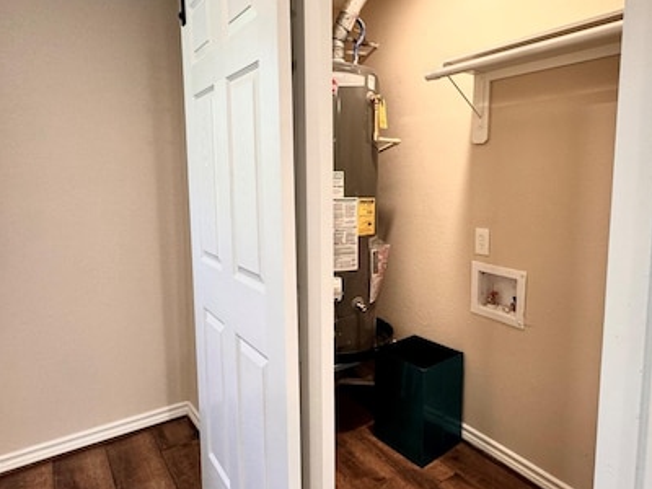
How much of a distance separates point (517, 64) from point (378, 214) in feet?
3.72

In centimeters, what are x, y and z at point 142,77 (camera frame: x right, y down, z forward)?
(-86, -81, 214)

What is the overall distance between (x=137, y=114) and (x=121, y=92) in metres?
0.12

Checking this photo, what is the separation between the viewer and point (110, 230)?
217cm

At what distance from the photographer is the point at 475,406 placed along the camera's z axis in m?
2.03

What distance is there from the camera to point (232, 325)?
1395 millimetres

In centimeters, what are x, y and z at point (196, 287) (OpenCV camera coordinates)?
(-48, 16, 173)

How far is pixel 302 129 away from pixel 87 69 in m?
1.48

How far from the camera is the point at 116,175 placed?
215cm

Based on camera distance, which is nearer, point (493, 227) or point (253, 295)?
point (253, 295)

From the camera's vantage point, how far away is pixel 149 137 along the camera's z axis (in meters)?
2.20

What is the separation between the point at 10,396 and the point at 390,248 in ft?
6.10

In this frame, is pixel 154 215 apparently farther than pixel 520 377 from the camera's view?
Yes

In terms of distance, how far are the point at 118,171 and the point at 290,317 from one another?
4.95 ft

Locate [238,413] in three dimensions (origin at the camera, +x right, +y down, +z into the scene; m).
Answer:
(-0.26, 0.52, 1.42)

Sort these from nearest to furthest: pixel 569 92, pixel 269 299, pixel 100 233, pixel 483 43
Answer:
pixel 269 299, pixel 569 92, pixel 483 43, pixel 100 233

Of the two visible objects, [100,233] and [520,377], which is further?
[100,233]

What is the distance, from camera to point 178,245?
92.2 inches

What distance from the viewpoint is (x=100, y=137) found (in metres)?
2.09

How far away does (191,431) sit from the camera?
7.69ft

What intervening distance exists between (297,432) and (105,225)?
5.00ft

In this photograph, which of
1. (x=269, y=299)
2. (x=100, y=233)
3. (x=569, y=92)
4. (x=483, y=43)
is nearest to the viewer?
(x=269, y=299)

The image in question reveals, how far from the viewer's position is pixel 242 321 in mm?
1313
